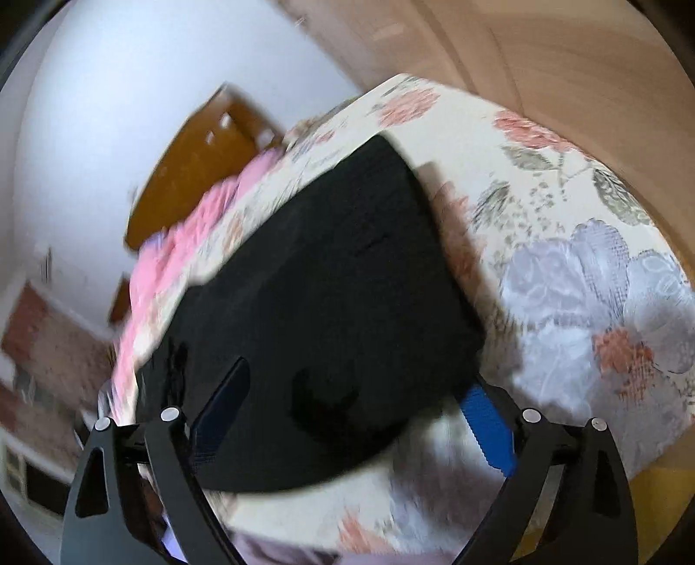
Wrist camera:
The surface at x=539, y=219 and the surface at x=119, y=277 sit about 353.5 centimetres from each other.
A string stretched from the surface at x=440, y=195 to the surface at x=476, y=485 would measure 17.3 centimetres.
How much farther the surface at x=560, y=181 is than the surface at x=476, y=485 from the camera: 3.3 centimetres.
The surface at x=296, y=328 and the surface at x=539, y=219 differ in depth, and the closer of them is the surface at x=539, y=219.
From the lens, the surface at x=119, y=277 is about 227.8 centimetres away.
